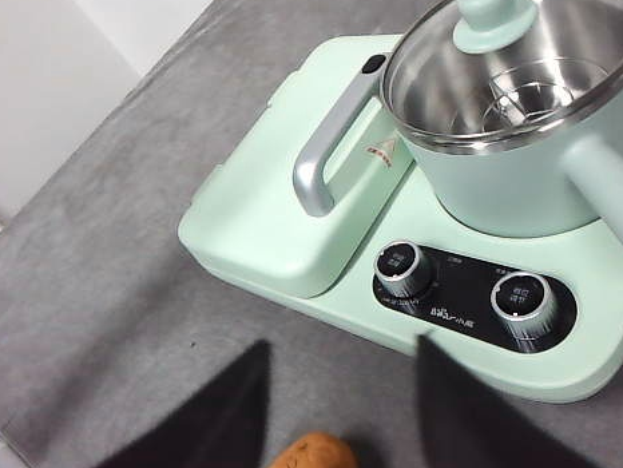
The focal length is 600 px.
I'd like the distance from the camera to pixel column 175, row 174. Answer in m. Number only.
0.741
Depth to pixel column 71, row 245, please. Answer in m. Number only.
0.757
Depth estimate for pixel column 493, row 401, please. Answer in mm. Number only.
94
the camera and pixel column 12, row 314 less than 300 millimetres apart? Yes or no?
no
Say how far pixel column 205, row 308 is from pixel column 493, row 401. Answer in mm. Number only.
490
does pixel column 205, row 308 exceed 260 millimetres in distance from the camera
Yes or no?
yes
